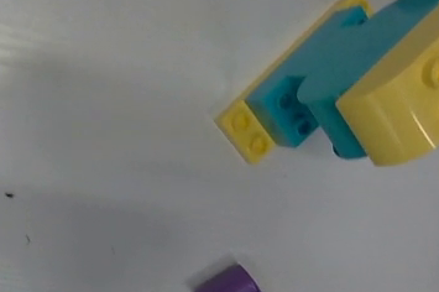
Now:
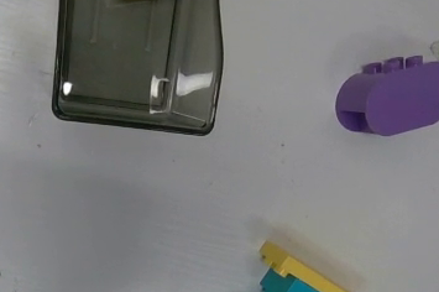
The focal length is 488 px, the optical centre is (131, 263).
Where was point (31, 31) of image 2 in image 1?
out of view
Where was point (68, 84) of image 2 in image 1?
out of view
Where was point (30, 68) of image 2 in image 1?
out of view
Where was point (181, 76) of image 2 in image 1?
out of view
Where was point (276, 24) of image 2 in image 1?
out of view
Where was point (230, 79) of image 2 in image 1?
out of view
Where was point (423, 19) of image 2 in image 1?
out of view
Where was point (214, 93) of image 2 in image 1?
out of view
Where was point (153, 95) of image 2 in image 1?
out of view
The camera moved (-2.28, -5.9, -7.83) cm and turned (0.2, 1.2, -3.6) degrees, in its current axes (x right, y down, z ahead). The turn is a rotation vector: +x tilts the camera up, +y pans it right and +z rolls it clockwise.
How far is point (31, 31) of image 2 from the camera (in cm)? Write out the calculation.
In image 1: out of view, so can't triangulate
Estimated depth ≈ 26.8 cm
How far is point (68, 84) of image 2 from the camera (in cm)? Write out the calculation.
In image 1: out of view, so can't triangulate
Estimated depth ≈ 28.0 cm
